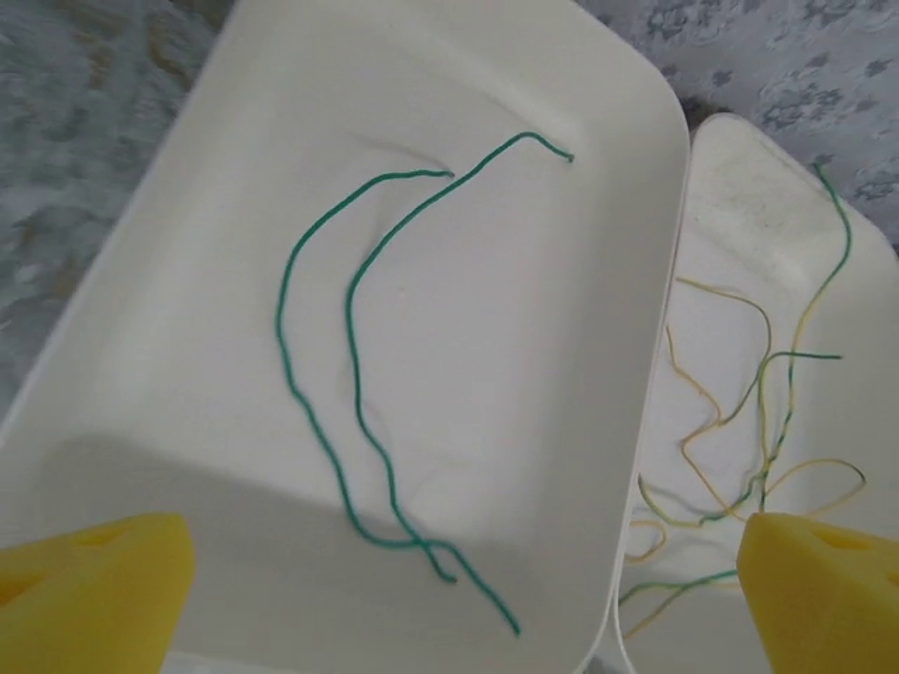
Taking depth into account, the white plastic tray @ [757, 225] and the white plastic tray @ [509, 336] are 10.5in apart.
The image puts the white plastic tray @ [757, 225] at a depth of 18.2in.
